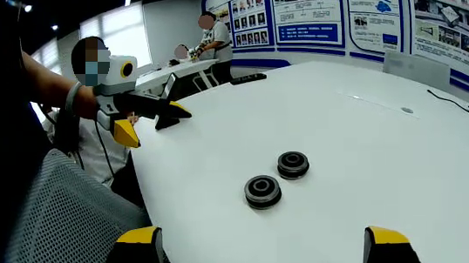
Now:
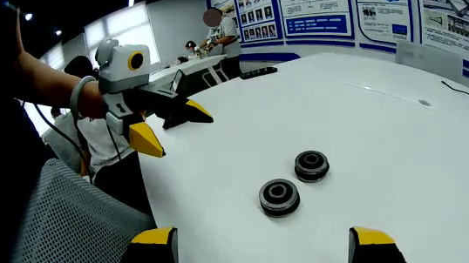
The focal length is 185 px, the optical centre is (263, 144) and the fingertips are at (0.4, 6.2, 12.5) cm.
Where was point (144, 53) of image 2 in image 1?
[133, 63]
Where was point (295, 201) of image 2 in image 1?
[277, 195]
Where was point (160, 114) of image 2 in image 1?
[146, 114]
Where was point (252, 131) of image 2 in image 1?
[238, 133]
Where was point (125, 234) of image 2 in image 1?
[119, 224]
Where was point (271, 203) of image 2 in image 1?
[255, 195]
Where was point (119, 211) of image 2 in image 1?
[115, 202]
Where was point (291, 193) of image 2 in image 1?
[273, 188]
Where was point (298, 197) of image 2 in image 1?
[280, 191]
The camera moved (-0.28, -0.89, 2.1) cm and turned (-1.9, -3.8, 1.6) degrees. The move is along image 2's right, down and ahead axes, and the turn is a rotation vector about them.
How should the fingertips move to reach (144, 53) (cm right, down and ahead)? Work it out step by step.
Same point in image 1: (133, 63)
Lens distortion: too large to triangulate
Depth by eye ≈ 19.4 cm
Right of the camera ≈ -16.4 cm
Down from the camera ≈ -12.5 cm
Offset = (right, down, depth) − fingertips = (-16.4, -12.5, 19.4) − (0.4, 6.2, 12.5) = (-16.8, -18.7, 6.9) cm
Between the fingers? no
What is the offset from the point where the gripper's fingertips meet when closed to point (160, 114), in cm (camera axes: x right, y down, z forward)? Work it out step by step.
Same point in image 1: (146, 114)
Lens distortion: too large to triangulate
Depth by eye ≈ 22.8 cm
Right of the camera ≈ -14.3 cm
Down from the camera ≈ -4.2 cm
Offset = (right, down, depth) − fingertips = (-14.3, -4.2, 22.8) − (0.4, 6.2, 12.5) = (-14.7, -10.4, 10.3) cm
Between the fingers? no
